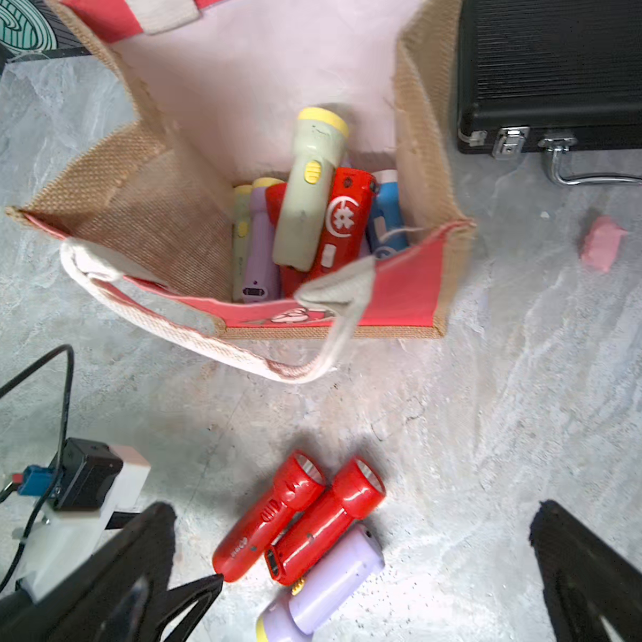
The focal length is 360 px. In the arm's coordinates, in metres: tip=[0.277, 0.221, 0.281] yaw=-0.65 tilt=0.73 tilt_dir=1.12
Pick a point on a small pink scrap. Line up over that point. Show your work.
Small pink scrap: at (602, 245)
Where the gripper would land: (394, 446)
Gap right in the image ≈ 0.203 m
Gap up in the image ≈ 0.176 m
Image right, in the arm's axes = (cos(yaw), sin(yaw)) = (cos(-0.65), sin(-0.65)) = (0.796, -0.605)
Image up, in the arm's axes = (-sin(yaw), cos(yaw)) = (0.605, 0.796)
Move = gap right × image right + gap up × image up = 0.203 × (0.796, -0.605) + 0.176 × (0.605, 0.796) = (0.268, 0.017) m
Goal = tip + move = (0.277, 0.221) + (0.268, 0.017) = (0.545, 0.238) m
Distance to move = √(0.268² + 0.017²) = 0.269 m
Lined up to begin with (within 0.02 m)? 0.269 ≥ 0.02, so no
